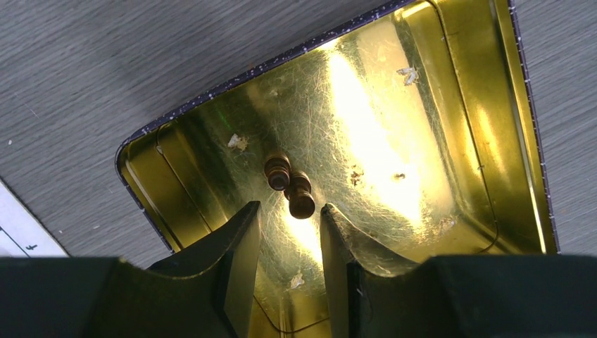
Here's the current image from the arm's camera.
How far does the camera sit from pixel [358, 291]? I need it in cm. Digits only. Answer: 6.0
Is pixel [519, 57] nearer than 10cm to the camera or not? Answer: no
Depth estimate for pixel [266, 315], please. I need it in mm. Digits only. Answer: 208
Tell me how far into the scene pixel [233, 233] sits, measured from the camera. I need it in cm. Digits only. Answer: 10.1
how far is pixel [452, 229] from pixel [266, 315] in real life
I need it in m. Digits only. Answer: 0.140
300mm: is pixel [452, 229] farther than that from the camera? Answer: no
